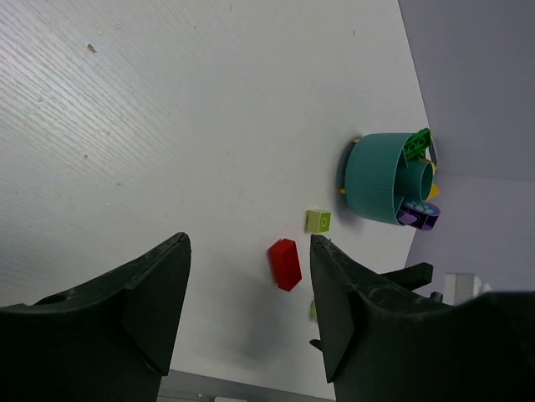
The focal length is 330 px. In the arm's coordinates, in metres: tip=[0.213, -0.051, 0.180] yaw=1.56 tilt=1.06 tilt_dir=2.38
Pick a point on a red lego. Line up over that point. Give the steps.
Red lego: pixel (282, 251)
Going straight down, the gripper lands at: (90, 199)
Offset right in the image ~ 0.220 m
Offset up in the image ~ -0.096 m
Image right, in the arm's axes = (cos(yaw), sin(yaw)) = (cos(1.56), sin(1.56)) = (0.011, 1.000)
Image up, in the arm's axes = (-sin(yaw), cos(yaw)) = (-1.000, 0.011)
Move = offset right * image right + offset up * image up = 0.220 * (0.011, 1.000) + (-0.096) * (-1.000, 0.011) = (0.098, 0.219) m
New position = tip + move = (0.213, -0.051) + (0.098, 0.219) = (0.311, 0.168) m
Distance to move = sqrt(0.098**2 + 0.219**2) = 0.240 m
Already lined up (within 0.02 m)? 0.240 >= 0.02, so no
